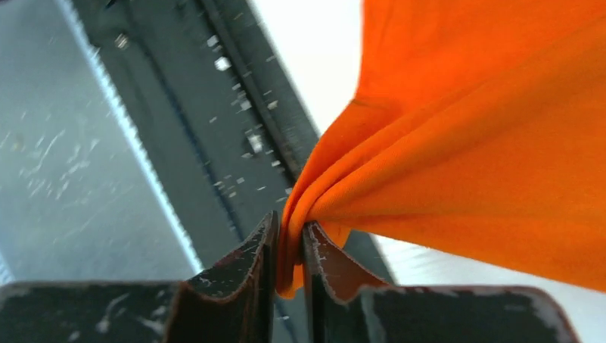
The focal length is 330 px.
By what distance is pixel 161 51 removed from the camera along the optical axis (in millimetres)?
262

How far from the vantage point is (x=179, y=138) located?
0.894 feet

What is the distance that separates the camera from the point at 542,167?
0.170 metres

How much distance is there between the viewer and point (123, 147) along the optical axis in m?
0.302

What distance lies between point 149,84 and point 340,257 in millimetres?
249

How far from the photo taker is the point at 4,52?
35.1 centimetres

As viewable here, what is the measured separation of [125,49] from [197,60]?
0.077 meters

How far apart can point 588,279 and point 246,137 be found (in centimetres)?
22.4

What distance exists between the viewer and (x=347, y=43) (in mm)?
204

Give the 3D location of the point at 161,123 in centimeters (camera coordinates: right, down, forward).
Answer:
(-12.1, -4.1, 27.7)

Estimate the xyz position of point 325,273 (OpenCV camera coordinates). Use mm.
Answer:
(6, 25, 81)

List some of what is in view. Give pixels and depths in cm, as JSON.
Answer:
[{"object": "orange t-shirt", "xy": [492, 157], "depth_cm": 17.6}]

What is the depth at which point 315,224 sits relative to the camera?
4.92 inches

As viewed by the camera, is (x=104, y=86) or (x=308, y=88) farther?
(x=104, y=86)

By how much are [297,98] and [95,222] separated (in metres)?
0.265

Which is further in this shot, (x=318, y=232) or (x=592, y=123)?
(x=592, y=123)

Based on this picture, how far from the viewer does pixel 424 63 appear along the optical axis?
18.7 centimetres

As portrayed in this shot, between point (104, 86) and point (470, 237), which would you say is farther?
point (104, 86)
